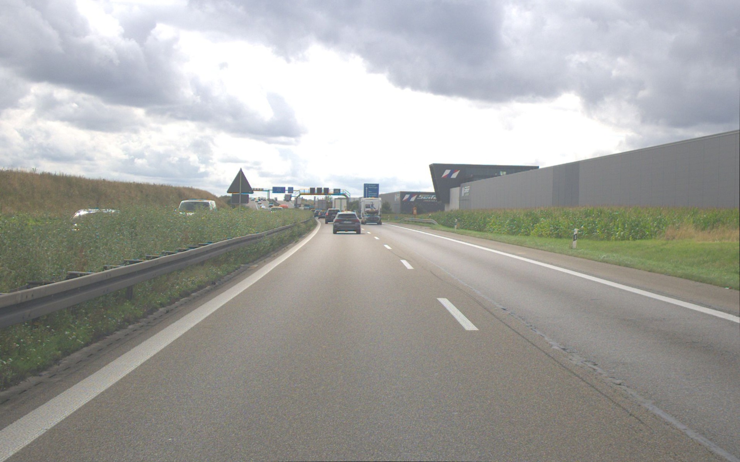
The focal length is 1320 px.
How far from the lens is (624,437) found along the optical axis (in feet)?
29.3

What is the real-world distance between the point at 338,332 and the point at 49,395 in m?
6.01

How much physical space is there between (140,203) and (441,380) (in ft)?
60.5

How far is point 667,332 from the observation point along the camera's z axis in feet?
55.3

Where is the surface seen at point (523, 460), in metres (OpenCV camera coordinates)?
(0.95, 1.42, 8.07)

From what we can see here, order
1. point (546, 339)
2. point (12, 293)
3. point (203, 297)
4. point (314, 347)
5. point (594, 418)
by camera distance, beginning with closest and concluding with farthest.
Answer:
point (594, 418)
point (12, 293)
point (314, 347)
point (546, 339)
point (203, 297)

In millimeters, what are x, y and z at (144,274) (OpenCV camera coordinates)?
(-3139, 679, 18602)

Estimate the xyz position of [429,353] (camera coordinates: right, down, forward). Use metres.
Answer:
(0.66, 1.35, 14.11)

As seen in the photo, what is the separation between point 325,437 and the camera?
351 inches

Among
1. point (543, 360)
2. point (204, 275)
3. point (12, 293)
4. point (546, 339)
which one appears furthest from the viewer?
point (204, 275)

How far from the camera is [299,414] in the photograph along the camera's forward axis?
9.82m

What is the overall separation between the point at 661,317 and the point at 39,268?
9.07 m

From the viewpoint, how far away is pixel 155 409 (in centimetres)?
1008

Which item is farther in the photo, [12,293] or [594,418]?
[12,293]

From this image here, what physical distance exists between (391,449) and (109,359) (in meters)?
5.88

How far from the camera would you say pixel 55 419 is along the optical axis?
9.60m

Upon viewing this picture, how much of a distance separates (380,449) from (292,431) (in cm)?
83

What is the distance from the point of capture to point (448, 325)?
17.6 metres

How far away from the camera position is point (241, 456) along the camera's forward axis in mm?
8294

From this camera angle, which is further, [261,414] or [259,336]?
[259,336]

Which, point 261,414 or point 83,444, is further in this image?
point 261,414

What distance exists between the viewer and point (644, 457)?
323 inches

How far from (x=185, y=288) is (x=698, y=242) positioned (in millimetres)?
30207
